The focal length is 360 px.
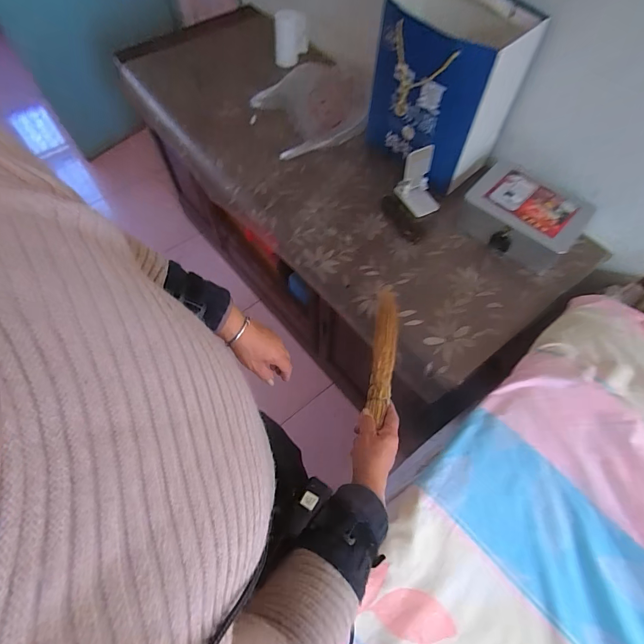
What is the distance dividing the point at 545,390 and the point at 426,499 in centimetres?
28.4

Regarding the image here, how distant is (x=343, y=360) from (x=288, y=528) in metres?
0.877

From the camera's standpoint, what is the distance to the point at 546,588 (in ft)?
1.629

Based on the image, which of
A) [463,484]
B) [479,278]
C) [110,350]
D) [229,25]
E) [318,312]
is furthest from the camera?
[229,25]

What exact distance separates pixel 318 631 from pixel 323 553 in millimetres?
70

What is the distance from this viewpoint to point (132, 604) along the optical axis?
0.150 m

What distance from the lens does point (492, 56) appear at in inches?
26.65

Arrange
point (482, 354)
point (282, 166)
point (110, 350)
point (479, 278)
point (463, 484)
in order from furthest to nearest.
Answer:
point (282, 166) > point (479, 278) > point (482, 354) > point (463, 484) > point (110, 350)

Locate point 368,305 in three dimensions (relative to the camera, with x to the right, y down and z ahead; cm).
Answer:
(10.1, -3.2, 78.0)

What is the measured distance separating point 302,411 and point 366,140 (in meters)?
0.914

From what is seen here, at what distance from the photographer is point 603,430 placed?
1.888ft

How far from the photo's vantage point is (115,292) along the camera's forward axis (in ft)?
0.725

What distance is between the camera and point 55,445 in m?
0.153

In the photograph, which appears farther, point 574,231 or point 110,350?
point 574,231

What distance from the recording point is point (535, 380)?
0.630 m

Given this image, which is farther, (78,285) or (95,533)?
(78,285)

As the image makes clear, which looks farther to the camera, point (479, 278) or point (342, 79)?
point (342, 79)

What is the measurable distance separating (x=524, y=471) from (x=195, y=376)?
0.567 meters

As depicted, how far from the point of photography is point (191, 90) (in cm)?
123.8

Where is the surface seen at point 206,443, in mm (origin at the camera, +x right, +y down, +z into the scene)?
(-72, 77, 223)

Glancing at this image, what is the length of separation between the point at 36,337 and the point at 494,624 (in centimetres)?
63.3

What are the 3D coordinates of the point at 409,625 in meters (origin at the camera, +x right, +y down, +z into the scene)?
(0.122, 0.421, 0.471)

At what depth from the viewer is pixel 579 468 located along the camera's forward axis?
56.1cm
